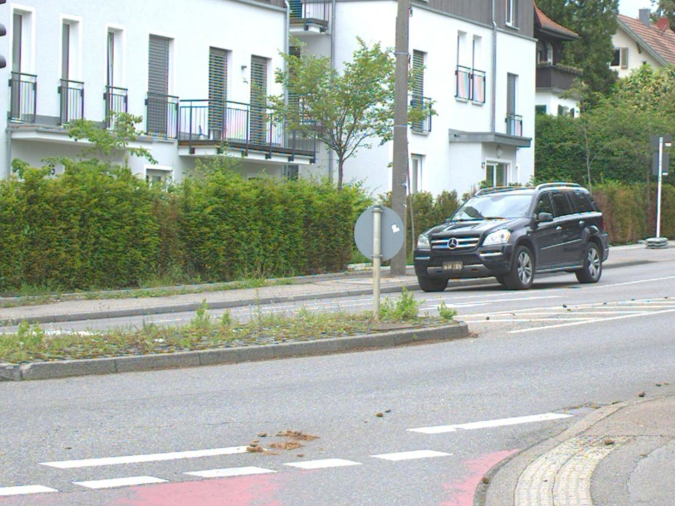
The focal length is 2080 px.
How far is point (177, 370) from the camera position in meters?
18.1

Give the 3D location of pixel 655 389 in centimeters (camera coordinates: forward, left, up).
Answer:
(1675, -257, -110)

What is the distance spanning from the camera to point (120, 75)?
4606cm

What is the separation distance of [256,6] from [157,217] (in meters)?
17.8

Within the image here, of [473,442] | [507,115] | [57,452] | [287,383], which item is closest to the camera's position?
[57,452]

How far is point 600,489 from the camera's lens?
11.2 metres

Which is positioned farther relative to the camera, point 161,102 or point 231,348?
point 161,102

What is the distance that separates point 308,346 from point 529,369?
7.45 ft

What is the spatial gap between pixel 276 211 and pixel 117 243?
14.9 ft

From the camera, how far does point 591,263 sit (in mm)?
37251

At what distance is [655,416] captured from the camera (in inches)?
556

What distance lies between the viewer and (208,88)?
1948 inches

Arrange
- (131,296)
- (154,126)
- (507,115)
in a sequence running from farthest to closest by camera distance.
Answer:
1. (507,115)
2. (154,126)
3. (131,296)

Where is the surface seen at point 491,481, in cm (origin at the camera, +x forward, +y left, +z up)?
(1168, -87, -128)

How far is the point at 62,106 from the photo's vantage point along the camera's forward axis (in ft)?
144

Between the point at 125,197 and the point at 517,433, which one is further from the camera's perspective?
the point at 125,197

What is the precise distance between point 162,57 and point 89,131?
29.0 ft

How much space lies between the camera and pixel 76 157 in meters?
37.3

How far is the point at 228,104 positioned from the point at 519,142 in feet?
50.4

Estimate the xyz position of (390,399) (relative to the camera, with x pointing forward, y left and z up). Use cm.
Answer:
(1598, -40, -111)

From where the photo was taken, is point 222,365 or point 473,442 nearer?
point 473,442

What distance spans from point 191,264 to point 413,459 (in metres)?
23.2

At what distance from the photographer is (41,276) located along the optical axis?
32671mm
